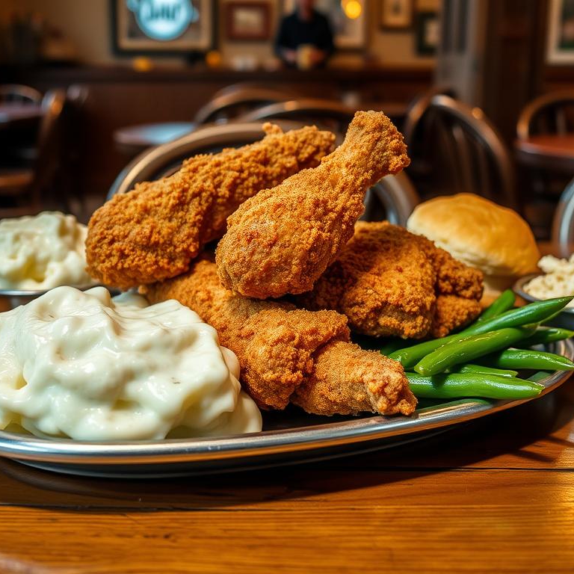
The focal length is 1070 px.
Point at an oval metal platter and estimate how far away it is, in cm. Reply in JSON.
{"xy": [192, 451], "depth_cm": 47.3}
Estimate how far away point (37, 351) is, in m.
0.496
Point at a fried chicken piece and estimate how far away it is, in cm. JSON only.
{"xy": [291, 350], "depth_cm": 51.5}
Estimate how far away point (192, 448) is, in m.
0.474
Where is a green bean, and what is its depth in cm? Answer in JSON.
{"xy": [483, 326], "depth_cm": 58.6}
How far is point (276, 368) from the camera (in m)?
0.512
